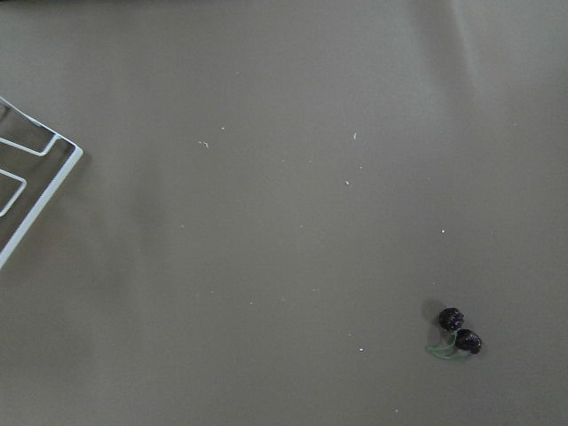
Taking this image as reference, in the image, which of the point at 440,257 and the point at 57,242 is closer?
the point at 57,242

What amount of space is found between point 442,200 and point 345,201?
0.109 metres

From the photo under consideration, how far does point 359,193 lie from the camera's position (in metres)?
0.450

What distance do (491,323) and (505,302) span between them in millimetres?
28

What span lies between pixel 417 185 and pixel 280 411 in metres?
0.277

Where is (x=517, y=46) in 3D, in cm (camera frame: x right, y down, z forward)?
(28.1, -20.4, 49.6)

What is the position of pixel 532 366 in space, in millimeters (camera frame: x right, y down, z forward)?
(262, 160, 435)

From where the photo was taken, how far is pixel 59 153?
43.0 cm

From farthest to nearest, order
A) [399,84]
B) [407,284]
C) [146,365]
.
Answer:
[399,84] → [407,284] → [146,365]

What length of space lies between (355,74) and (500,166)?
0.641 feet

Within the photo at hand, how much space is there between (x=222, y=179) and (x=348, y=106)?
164 millimetres

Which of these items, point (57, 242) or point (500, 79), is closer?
point (57, 242)

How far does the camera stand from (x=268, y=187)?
0.443m

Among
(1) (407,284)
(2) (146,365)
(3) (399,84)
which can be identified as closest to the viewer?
(2) (146,365)

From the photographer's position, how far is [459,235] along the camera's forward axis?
0.451 meters

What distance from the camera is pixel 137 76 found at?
17.77 inches

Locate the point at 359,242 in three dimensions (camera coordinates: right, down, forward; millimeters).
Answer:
(81, 29, 441)

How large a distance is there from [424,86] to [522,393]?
1.147 feet

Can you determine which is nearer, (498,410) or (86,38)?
(498,410)

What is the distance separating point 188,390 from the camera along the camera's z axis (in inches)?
15.89

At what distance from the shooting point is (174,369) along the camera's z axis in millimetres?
406

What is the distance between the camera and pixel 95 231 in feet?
1.382

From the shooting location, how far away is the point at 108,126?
0.440 metres
